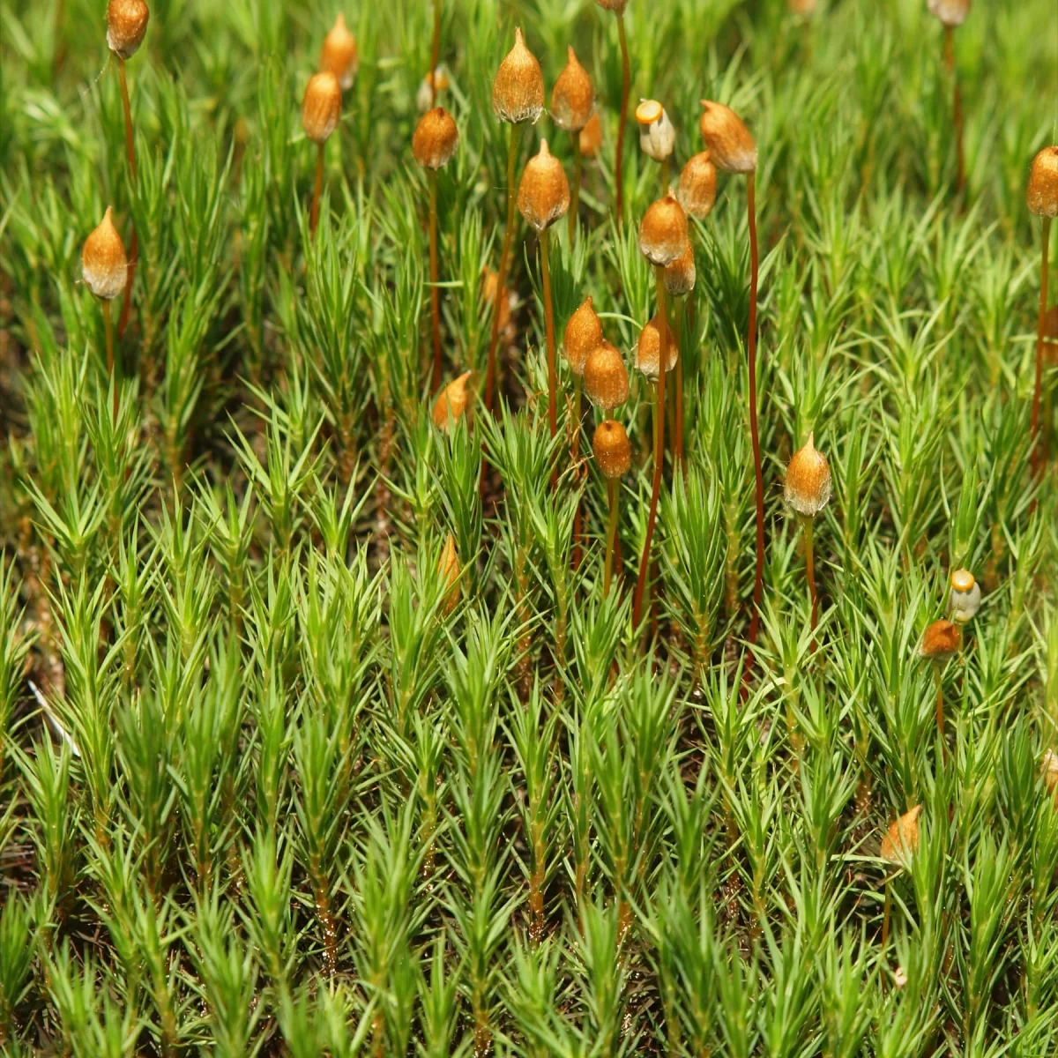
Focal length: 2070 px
The real-world distance between the orange moss capsule at column 518, row 85 and the brown stem at column 752, row 397 is approximately 34 mm.
Looking through the camera, the orange moss capsule at column 518, row 85 is about 179 mm away.
When the point at column 342, row 55 and the brown stem at column 752, row 397 are compared by camera distance, the farther is the point at column 342, row 55.
Comparing the point at column 1003, row 776 with the point at column 142, row 323, the nearer to the camera is the point at column 1003, row 776.
The vector from the point at column 142, row 323 to the point at column 1003, row 776 has a length of 92 mm.
The point at column 345, row 646 and the point at column 342, row 55 are 68 mm apart.
From where the picture was taken, the point at column 345, row 646 is about 169 mm away.
